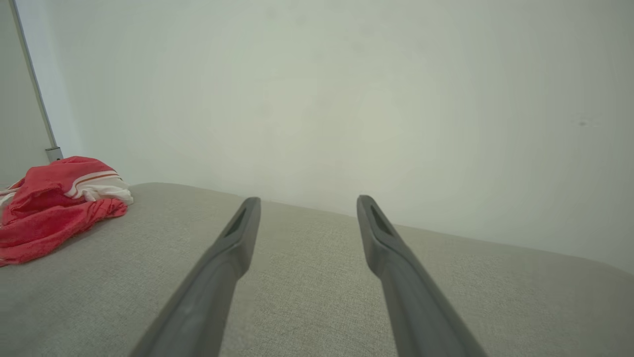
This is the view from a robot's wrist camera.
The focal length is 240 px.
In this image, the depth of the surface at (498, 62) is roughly 44 centimetres.
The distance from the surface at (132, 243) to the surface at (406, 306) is 43 centimetres.
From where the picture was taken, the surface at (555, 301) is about 29 centimetres away.
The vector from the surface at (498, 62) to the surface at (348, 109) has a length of 30 centimetres.
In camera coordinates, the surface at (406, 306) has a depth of 6 centimetres.
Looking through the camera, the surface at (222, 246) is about 9 centimetres away.
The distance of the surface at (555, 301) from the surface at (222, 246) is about 40 centimetres.
